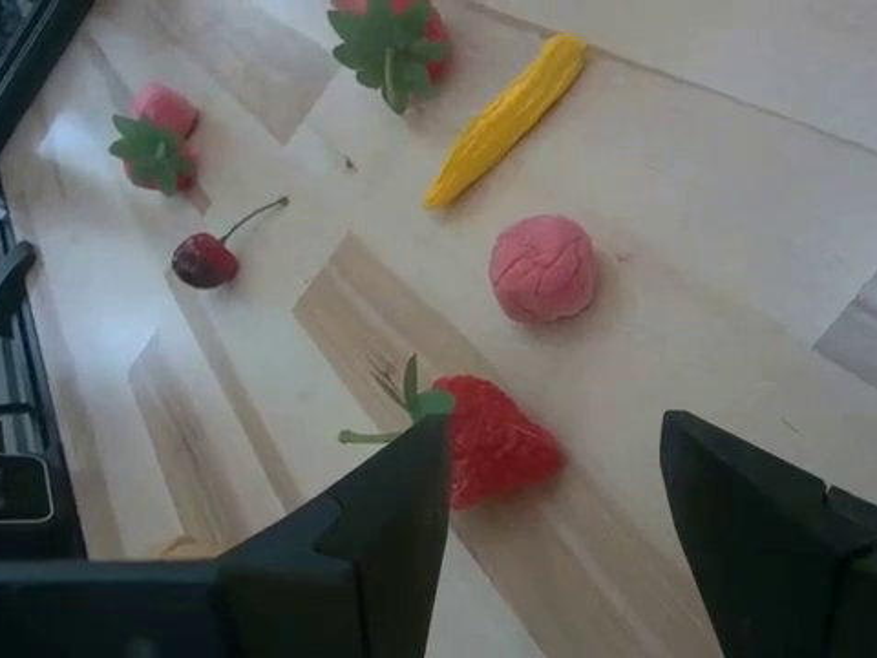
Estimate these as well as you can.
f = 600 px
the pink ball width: 0.028 metres
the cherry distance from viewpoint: 0.242 metres
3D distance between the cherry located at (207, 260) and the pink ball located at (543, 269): 0.164 metres
